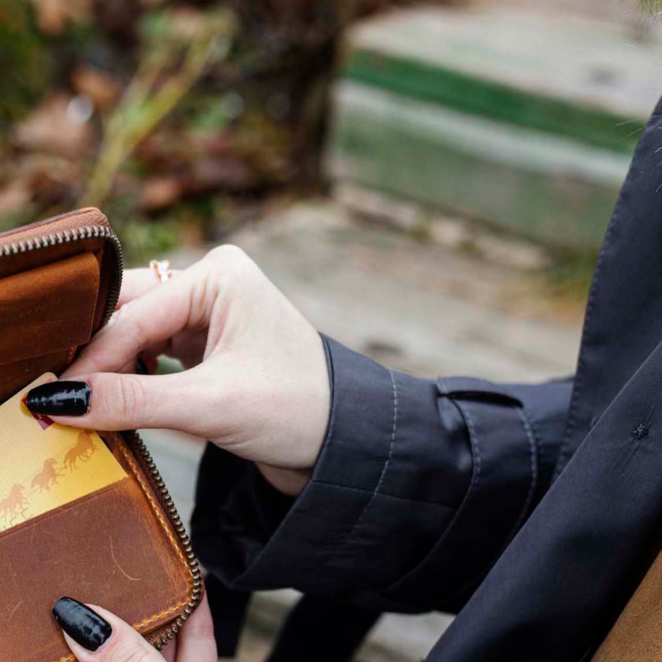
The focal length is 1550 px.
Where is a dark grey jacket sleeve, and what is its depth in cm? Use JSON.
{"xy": [388, 490], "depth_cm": 50.6}
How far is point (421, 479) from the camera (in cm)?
50.7
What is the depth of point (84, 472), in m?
0.497
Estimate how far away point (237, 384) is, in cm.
49.1
